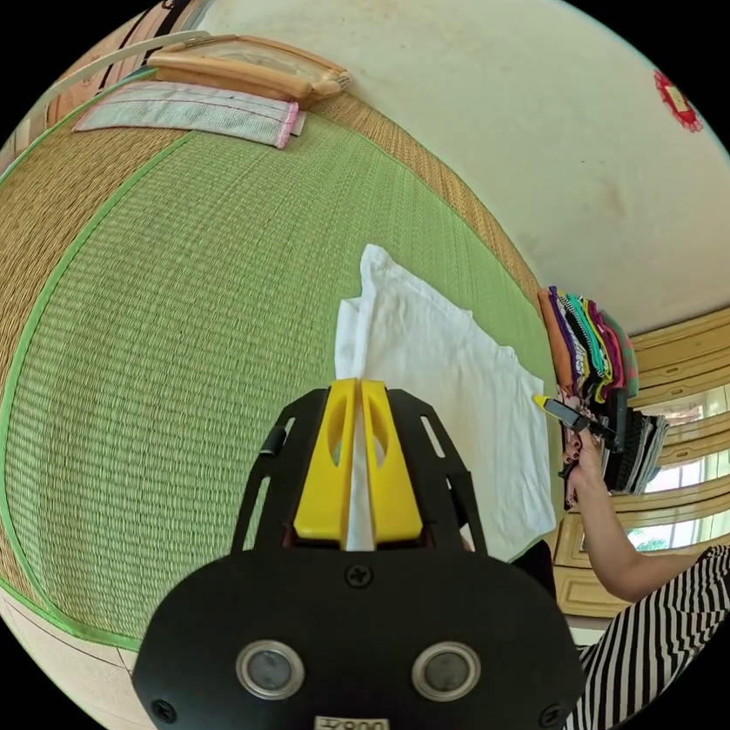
**Question:** camera to point [437, 182] distance pls
(Unit: meters) Digits only.
**Answer:** 0.688

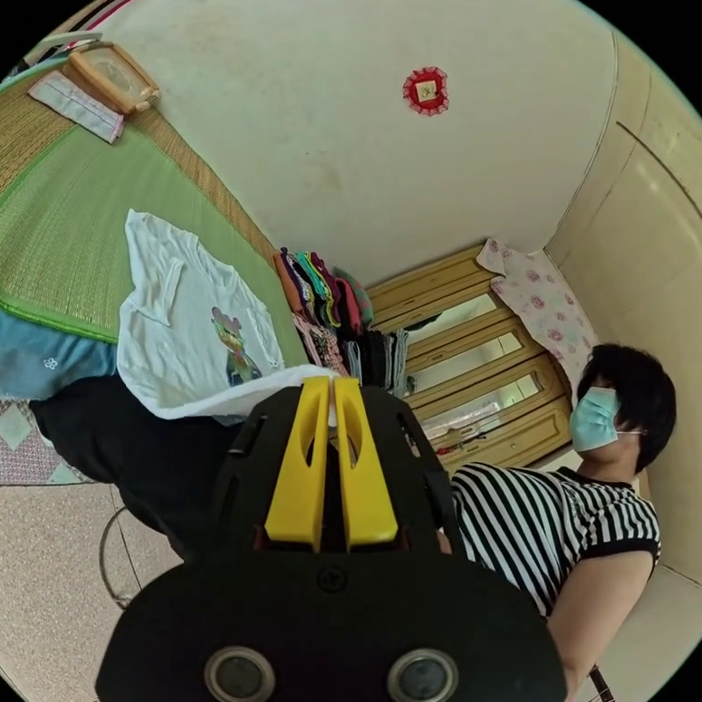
**Question:** camera to point [516, 264] distance pls
(Unit: meters) Digits only.
**Answer:** 2.612

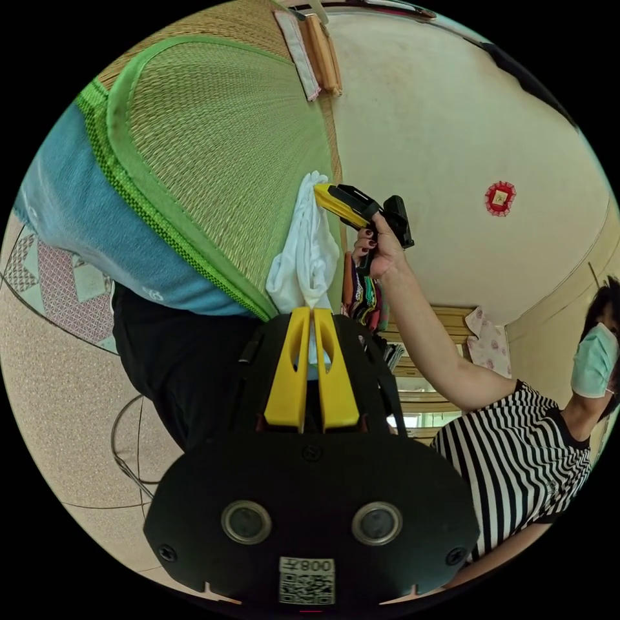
**Question:** camera to point [396, 340] distance pls
(Unit: meters) Digits only.
**Answer:** 2.441

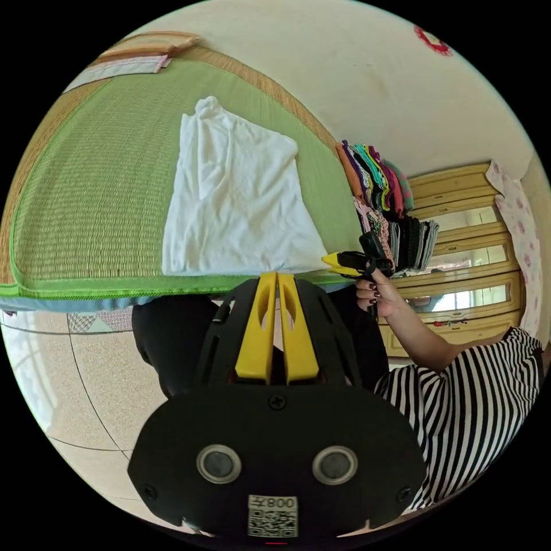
**Question:** camera to point [329, 154] distance pls
(Unit: meters) Digits only.
**Answer:** 0.923

